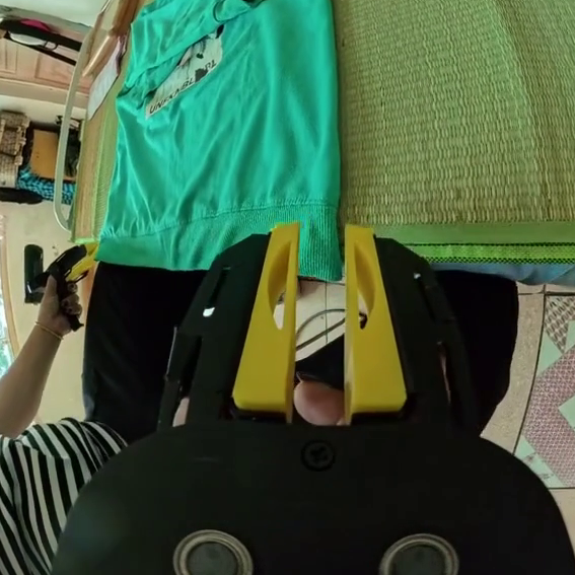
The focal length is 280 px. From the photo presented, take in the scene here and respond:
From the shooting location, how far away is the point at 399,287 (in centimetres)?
8.6

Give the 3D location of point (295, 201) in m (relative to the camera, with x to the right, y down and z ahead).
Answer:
(0.006, -0.069, 0.221)

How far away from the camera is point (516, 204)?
128mm

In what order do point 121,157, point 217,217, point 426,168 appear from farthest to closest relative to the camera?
point 121,157 → point 217,217 → point 426,168

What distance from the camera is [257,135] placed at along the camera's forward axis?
24.3cm

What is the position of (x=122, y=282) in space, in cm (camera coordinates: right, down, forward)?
(-29.2, 0.0, 46.1)

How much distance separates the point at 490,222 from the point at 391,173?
0.250 ft

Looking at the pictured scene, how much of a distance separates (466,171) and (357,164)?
0.08m

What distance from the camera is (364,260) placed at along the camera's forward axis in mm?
97

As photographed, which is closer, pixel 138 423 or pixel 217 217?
pixel 217 217

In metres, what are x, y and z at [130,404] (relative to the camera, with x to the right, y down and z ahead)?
(-0.233, 0.179, 0.377)

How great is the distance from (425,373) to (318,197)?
0.17 meters

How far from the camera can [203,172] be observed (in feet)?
0.96

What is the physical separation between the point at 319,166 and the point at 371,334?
6.49 inches

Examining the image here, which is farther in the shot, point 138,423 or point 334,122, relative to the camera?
point 138,423

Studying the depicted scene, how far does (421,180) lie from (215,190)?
20.8 cm

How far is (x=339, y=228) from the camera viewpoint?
212 millimetres

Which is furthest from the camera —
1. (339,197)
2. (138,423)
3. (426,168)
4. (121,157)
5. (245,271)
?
(121,157)

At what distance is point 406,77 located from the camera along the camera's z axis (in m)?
0.16

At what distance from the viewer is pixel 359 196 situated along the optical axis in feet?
0.65

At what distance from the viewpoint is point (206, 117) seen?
0.967ft

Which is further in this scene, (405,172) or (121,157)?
(121,157)
